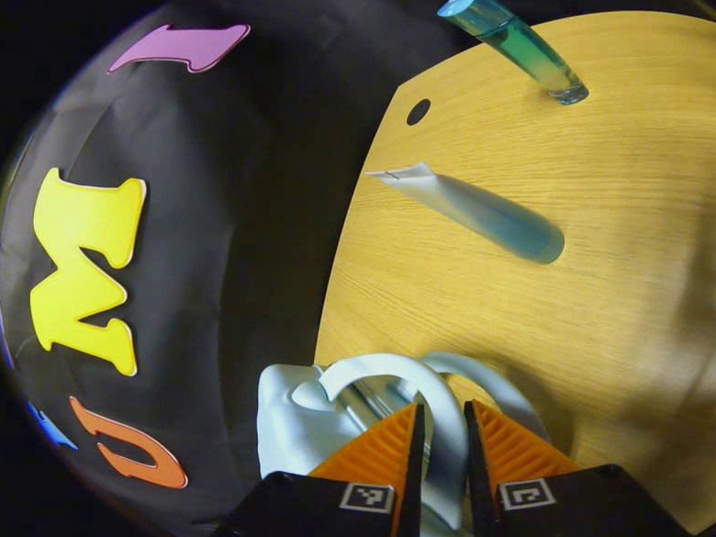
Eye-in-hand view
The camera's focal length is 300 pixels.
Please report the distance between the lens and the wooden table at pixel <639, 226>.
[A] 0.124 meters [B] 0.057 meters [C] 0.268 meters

A

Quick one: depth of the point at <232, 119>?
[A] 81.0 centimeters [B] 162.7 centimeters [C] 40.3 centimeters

C

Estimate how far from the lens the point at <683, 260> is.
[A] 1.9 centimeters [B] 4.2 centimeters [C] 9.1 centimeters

C

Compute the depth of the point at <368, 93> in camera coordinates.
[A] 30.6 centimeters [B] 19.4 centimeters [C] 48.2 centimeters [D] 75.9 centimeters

C

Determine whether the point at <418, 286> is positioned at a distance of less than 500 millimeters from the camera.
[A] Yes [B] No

A

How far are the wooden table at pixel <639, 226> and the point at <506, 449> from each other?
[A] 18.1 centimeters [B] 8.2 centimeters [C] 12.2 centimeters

A

